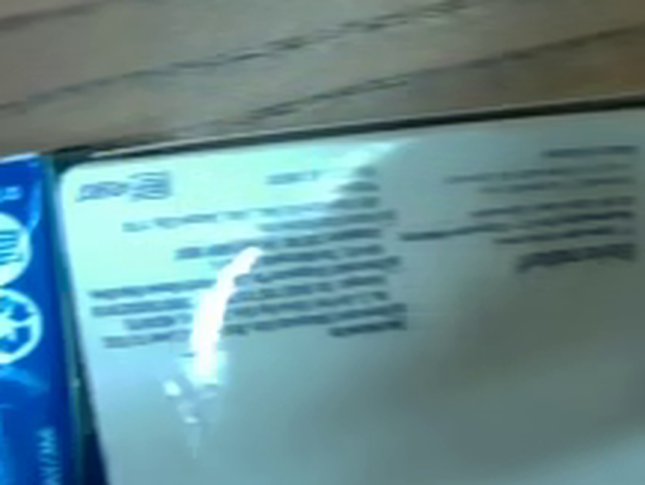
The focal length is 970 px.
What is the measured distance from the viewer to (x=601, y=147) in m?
0.108

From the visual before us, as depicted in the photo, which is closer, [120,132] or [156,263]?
[156,263]

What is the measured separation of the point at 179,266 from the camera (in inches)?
4.43

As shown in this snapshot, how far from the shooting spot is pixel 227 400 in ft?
0.374

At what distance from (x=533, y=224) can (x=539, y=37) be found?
0.147 ft

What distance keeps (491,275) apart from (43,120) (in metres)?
0.077

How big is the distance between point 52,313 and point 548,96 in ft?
0.248

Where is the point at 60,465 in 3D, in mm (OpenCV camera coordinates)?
(-30, 26, 122)

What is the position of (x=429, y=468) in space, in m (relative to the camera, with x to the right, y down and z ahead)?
(0.013, 0.027, 0.114)

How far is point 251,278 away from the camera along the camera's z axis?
0.367 feet

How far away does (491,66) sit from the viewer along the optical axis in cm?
14.4

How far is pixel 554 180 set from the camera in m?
0.109

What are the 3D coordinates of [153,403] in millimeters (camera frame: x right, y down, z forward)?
(-18, 18, 115)

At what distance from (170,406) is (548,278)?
0.149 ft

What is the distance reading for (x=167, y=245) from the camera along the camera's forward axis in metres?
0.112

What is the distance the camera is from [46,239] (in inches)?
4.73

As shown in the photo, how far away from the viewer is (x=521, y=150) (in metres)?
0.108

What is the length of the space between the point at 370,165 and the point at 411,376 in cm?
2.5

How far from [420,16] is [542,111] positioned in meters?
0.023

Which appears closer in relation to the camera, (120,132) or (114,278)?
(114,278)
